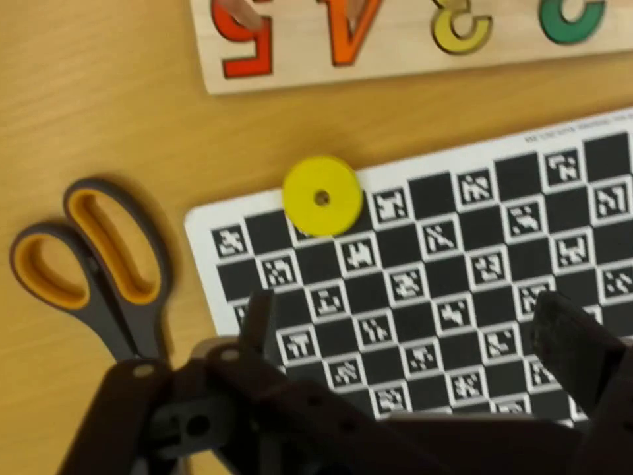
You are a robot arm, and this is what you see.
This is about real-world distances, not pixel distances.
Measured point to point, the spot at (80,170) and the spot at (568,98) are 9.0in apart.
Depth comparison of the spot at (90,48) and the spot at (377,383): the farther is the spot at (377,383).
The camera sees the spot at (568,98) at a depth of 8.5in.
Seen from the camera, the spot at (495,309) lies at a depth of 9.4in.
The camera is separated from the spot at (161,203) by 9.3in.
